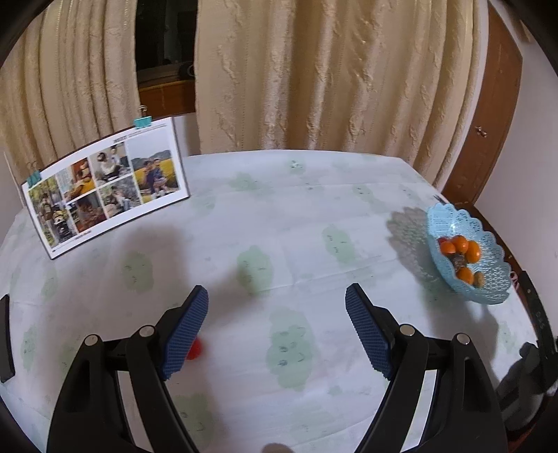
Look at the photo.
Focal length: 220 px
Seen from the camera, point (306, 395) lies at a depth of 0.155 m.
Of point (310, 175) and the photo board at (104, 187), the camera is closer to the photo board at (104, 187).
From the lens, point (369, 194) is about 0.394 m away.
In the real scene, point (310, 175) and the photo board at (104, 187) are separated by 0.376 m, point to point.
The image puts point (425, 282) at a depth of 0.252 m.
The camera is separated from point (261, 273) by 0.251 m.
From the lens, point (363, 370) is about 0.172 m away.
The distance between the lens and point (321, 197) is 0.368 m.
